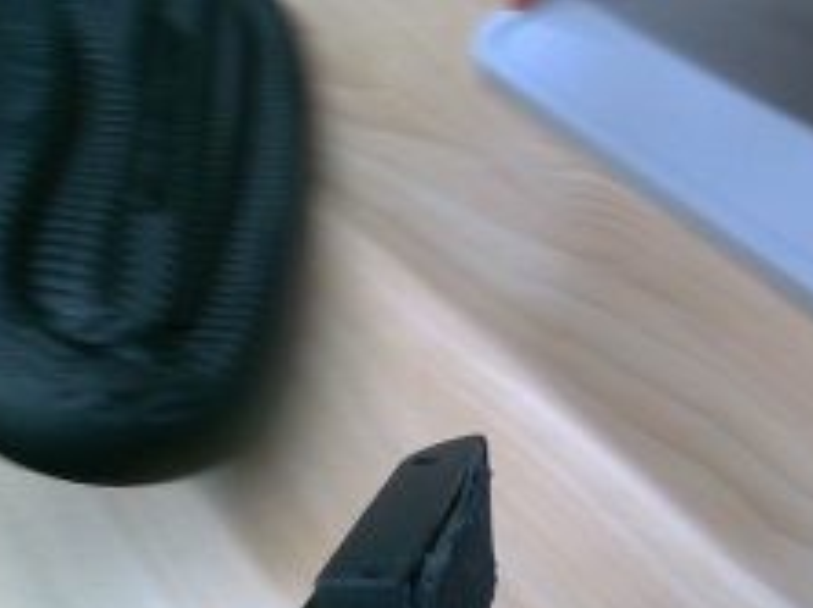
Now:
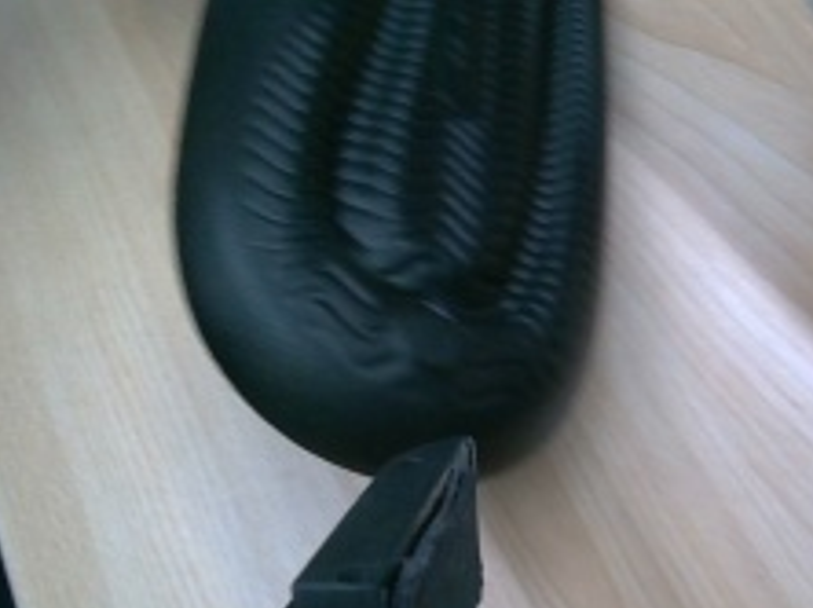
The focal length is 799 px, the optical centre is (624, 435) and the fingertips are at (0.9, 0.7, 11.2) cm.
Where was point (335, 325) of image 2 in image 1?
[33, 373]
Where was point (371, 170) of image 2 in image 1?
[65, 259]
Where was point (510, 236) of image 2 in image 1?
[197, 294]
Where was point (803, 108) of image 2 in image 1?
[477, 165]
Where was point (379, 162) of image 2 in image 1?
[72, 253]
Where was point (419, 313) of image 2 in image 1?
[110, 358]
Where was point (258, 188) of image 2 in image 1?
out of view
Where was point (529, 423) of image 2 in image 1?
[221, 430]
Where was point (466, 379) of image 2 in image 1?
[151, 401]
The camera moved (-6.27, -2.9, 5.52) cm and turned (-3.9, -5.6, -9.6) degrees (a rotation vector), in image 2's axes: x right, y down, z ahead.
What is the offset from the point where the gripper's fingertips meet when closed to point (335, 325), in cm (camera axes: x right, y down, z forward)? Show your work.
Same point in image 1: (33, 373)
Lens distortion: small
Corrected for the turn = (33, 373) rotated by (3.9, 5.6, 9.6) degrees = (162, 237)
Parallax in x = 162 - 335 = -173 px
Pixels from centre = 162 - 624 = -462 px
Depth = (focal length * move right - pixels from centre * move ahead) / parallax = (799 * (-6.27) - (-462) * 5.52) / (-173) = (-5009.73 - (-2550.24)) / (-173) = -2459.49 / (-173) = 14.2 cm
Right of the camera = (x - centre x) * depth / focal length = (335 - 624) * 14.2 / 799 = -5.1 cm
Down from the camera = (y - centre y) * depth / focal length = (325 - 435) * 14.2 / 799 = -2.0 cm
From the fingertips = (right, down, depth) - fingertips = (-5.1, -2.0, 14.2) - (0.9, 0.7, 11.2) = (-6.0, -2.7, 3.0) cm
Would closing now pinch that exact spot? no
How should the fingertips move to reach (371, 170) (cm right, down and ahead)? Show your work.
Same point in image 1: (65, 259)
Lens distortion: small
Corrected for the turn = (65, 259) rotated by (3.9, 5.6, 9.6) degrees = (203, 132)
Parallax in x = 203 - 371 = -168 px
Pixels from centre = 203 - 624 = -421 px
Depth = (focal length * move right - pixels from centre * move ahead) / parallax = (799 * (-6.27) - (-421) * 5.52) / (-168) = (-5009.73 - (-2323.92)) / (-168) = -2685.81 / (-168) = 16.0 cm
Right of the camera = (x - centre x) * depth / focal length = (371 - 624) * 16.0 / 799 = -5.1 cm
Down from the camera = (y - centre y) * depth / focal length = (170 - 435) * 16.0 / 799 = -5.3 cm
From the fingertips = (right, down, depth) - fingertips = (-5.1, -5.3, 16.0) - (0.9, 0.7, 11.2) = (-6.0, -6.0, 4.8) cm
Would closing now pinch that exact spot? no
